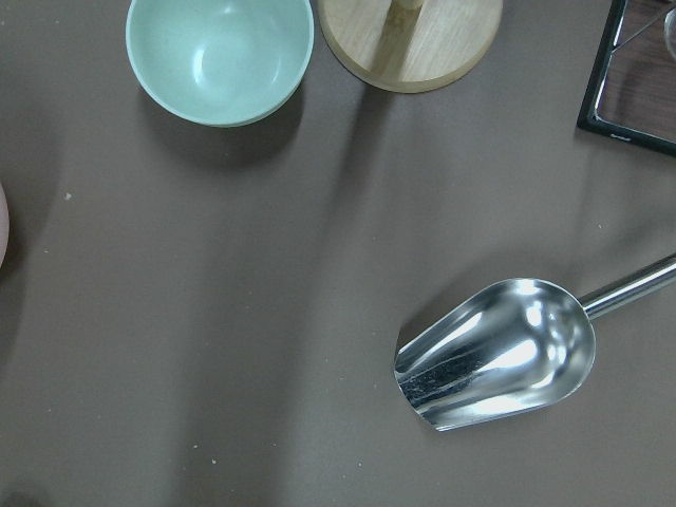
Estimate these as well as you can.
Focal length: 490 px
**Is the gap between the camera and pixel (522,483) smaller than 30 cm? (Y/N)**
N

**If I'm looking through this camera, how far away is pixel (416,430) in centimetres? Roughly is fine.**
39 cm

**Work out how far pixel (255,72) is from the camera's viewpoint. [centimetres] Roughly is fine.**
40 cm

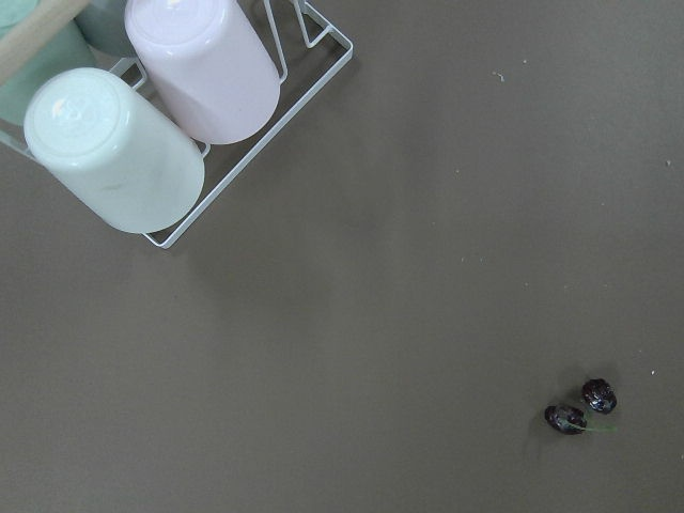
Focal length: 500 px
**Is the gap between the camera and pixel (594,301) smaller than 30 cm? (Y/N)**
N

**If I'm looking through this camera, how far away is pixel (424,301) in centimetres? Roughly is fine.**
40 cm

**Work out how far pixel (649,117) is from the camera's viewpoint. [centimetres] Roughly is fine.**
42 cm

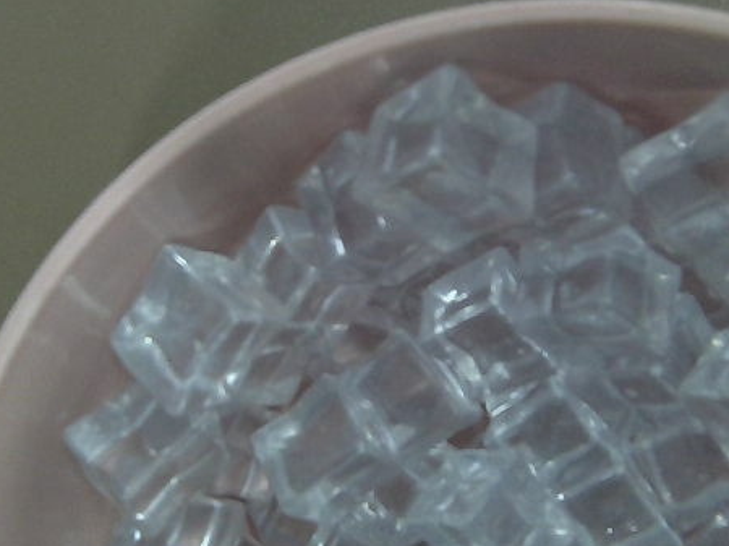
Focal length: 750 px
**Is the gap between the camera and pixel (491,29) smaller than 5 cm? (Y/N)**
N

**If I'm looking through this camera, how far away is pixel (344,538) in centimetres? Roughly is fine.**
17 cm

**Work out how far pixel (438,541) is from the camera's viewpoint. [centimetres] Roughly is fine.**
16 cm

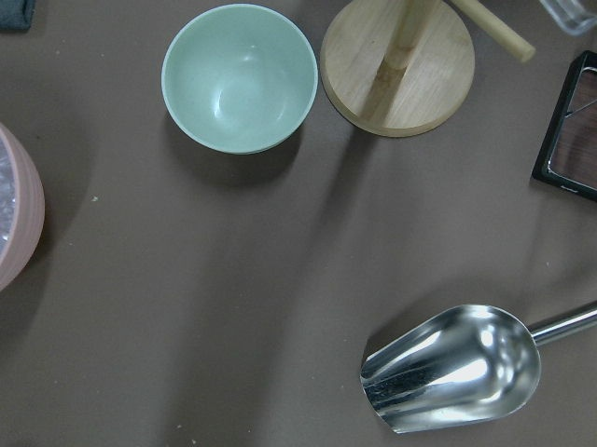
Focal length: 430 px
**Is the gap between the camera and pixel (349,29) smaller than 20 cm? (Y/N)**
N

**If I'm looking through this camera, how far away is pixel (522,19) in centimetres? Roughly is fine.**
43 cm

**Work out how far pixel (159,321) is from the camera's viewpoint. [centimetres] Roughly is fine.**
40 cm

